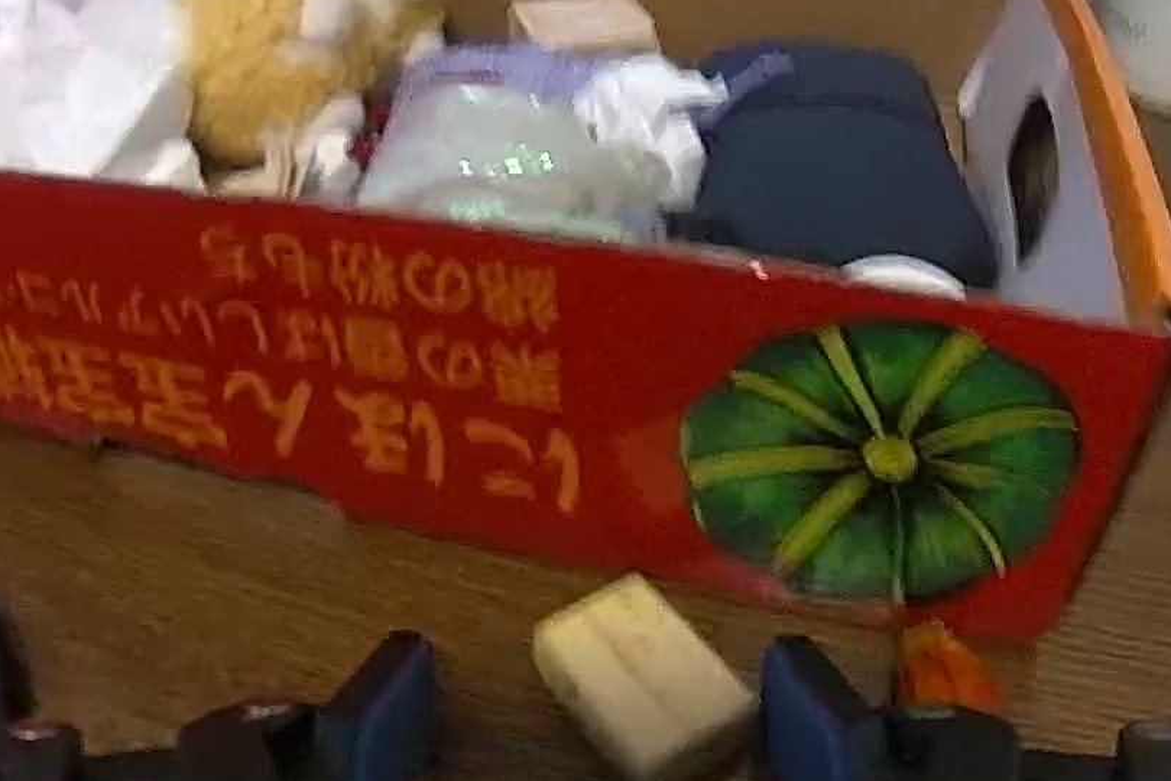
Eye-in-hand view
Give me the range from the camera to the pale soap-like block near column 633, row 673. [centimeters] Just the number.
15.6
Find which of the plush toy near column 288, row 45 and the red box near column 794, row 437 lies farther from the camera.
plush toy
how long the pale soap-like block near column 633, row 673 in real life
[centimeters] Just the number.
3.3
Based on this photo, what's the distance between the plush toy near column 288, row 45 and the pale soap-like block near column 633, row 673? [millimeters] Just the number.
206
